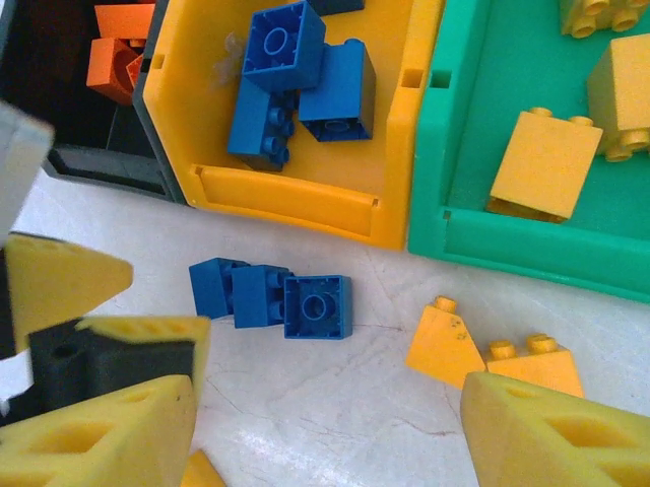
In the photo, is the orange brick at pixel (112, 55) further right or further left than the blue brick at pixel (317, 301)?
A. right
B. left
B.

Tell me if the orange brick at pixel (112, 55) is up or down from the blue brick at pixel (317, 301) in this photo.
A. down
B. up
B.

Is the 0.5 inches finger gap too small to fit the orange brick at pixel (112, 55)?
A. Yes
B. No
A.

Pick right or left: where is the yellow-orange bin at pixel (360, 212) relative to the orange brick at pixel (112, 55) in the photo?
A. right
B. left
A.

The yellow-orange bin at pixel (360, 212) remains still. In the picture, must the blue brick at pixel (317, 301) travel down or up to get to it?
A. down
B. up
B.

